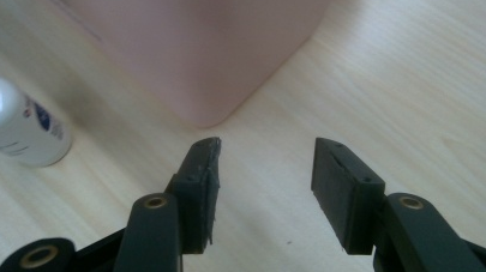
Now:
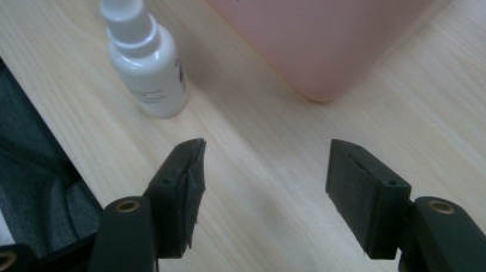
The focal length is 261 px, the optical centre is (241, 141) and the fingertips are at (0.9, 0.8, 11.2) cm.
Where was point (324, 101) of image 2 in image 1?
[210, 125]
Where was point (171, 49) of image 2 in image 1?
[13, 100]
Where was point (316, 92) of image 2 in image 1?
[198, 119]
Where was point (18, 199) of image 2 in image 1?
out of view
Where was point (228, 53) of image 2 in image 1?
[114, 91]
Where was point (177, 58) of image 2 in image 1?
[25, 108]
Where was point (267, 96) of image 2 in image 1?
[153, 129]
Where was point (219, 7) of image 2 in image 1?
[100, 49]
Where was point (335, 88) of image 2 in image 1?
[216, 111]
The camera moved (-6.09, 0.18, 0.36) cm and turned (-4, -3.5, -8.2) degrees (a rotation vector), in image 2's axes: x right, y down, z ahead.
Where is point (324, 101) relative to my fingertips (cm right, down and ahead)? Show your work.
In image 1: (210, 125)
Lens distortion: small
Without the rotation = (210, 125) rotated by (4, 3.5, 8.2) degrees = (230, 104)
Parallax in x = 230 − 324 = -94 px
Pixels from centre = 230 − 241 = -11 px
Depth = (focal length × move right − pixels from centre × move ahead) ÷ parallax = (261 × (-6.09) − (-11) × 0.36) ÷ (-94) = (-1589.49 − (-3.96)) ÷ (-94) = -1585.53 ÷ (-94) = 16.9 cm
Right of the camera = (x − centre x) × depth ÷ focal length = (324 − 241) × 16.9 ÷ 261 = 5.4 cm
Down from the camera = (y − centre y) × depth ÷ focal length = (101 − 141) × 16.9 ÷ 261 = -2.6 cm
Offset = (right, down, depth) − fingertips = (5.4, -2.6, 16.9) − (0.9, 0.8, 11.2) = (4.5, -3.4, 5.7) cm
Between the fingers? no
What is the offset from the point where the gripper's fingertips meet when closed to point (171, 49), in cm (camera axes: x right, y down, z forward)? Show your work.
In image 1: (13, 100)
Lens distortion: small
Without the rotation = (13, 100) rotated by (4, 3.5, 8.2) degrees = (45, 53)
Parallax in x = 45 − 171 = -126 px
Pixels from centre = 45 − 241 = -196 px
Depth = (focal length × move right − pixels from centre × move ahead) ÷ parallax = (261 × (-6.09) − (-196) × 0.36) ÷ (-126) = (-1589.49 − (-70.56)) ÷ (-126) = -1518.93 ÷ (-126) = 12.1 cm
Right of the camera = (x − centre x) × depth ÷ focal length = (171 − 241) × 12.1 ÷ 261 = -3.2 cm
Down from the camera = (y − centre y) × depth ÷ focal length = (49 − 141) × 12.1 ÷ 261 = -4.3 cm
Offset = (right, down, depth) − fingertips = (-3.2, -4.3, 12.1) − (0.9, 0.8, 11.2) = (-4.1, -5.1, 0.9) cm
Between the fingers? no
